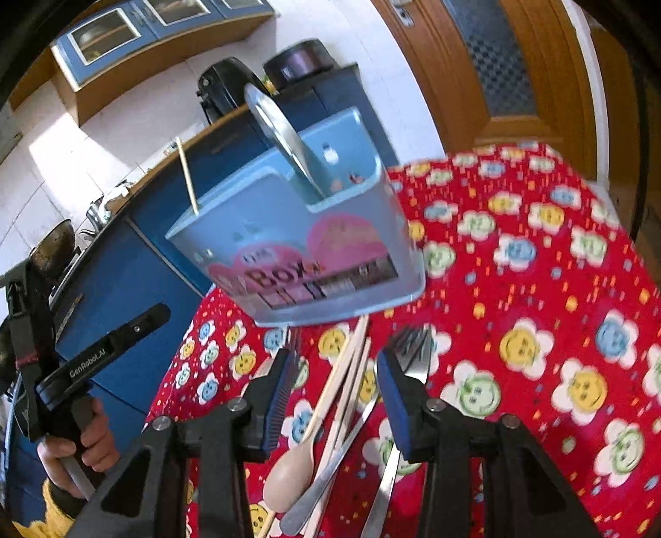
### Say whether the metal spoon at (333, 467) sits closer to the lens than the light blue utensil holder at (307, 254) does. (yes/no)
Yes

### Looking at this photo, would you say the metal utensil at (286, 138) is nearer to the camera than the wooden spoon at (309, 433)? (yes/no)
No

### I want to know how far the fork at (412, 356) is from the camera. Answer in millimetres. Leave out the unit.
167

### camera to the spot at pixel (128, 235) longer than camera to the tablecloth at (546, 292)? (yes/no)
Yes

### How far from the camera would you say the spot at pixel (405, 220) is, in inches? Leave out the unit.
8.1

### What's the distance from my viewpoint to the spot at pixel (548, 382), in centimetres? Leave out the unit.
10.4

